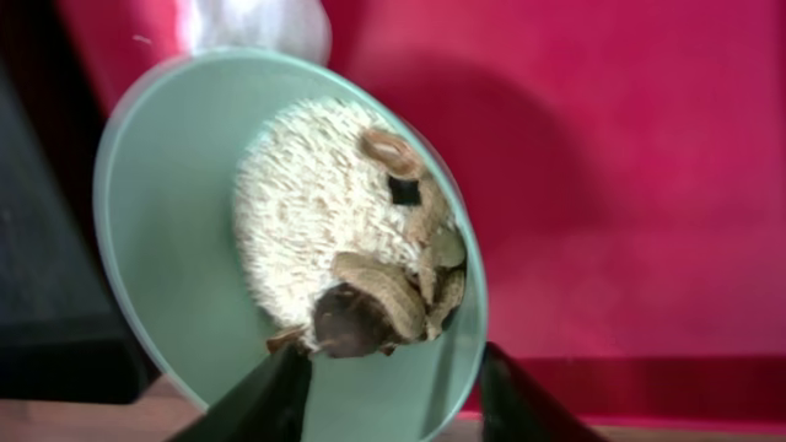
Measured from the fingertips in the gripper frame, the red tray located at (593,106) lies 2.2 inches right, 2.1 inches up and 1.6 inches forward.
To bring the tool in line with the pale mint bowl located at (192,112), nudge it left.
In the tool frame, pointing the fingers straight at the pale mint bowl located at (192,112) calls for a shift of 2.3 inches left and 2.0 inches up.
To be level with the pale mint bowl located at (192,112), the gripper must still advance 1.9 inches.
